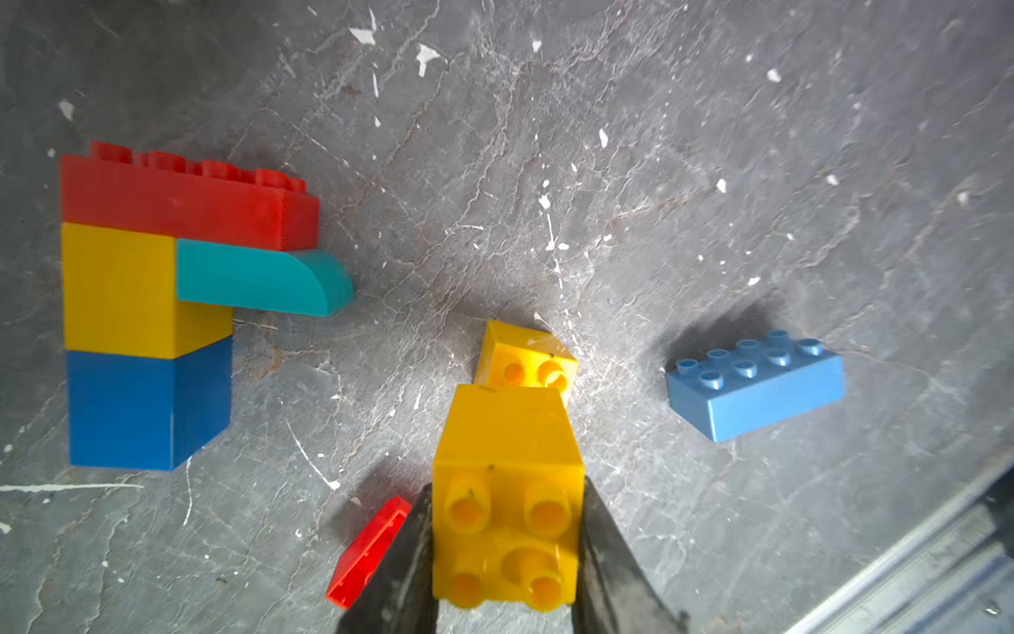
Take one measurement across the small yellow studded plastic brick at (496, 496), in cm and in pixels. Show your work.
Physical span ≈ 3.0 cm
Endpoints: (434, 494), (581, 501)
Span in the image = sqrt((581 - 434)^2 + (501 - 494)^2) = 147 px
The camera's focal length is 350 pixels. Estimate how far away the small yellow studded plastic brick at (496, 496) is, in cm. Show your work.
Distance from the camera = focal length * physical span / span in the image = 350 * 3.0 / 147 = 7.1 cm
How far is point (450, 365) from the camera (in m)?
0.165
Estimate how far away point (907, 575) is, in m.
0.220
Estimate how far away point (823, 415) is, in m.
0.195
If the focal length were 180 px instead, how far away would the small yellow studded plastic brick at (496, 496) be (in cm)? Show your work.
Distance from the camera = focal length * physical span / span in the image = 180 * 3.0 / 147 = 3.7 cm
